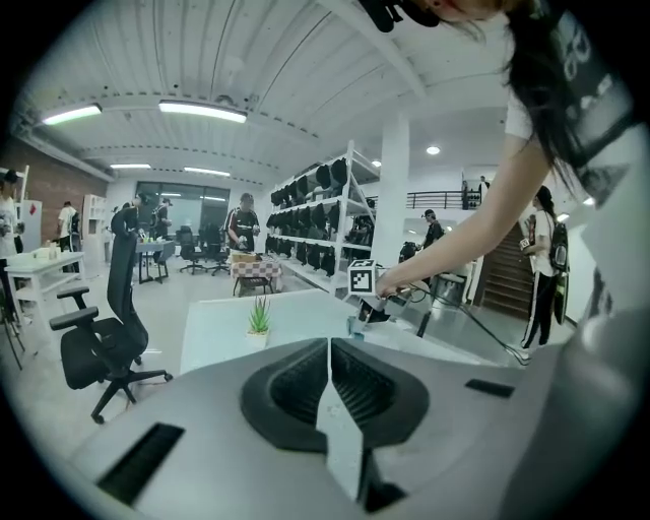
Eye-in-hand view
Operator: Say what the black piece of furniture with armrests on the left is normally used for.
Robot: sitting on
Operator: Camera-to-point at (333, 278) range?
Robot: 1.42 m or so.
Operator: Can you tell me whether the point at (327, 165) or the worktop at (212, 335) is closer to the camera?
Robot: The worktop at (212, 335) is closer.
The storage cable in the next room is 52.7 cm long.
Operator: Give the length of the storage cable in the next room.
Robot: 52.7 cm
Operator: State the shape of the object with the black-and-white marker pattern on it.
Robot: a cube
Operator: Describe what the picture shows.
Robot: A wide-angle view of a bright indoor workspace, with a person reaching over a pale table that has a small potted plant on it, and shelves of black items, office chairs and other people behind.
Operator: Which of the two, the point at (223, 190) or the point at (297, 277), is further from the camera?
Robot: I'd go with the point at (223, 190).
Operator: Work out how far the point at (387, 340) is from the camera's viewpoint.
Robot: The camera is 0.44 m from the point at (387, 340).
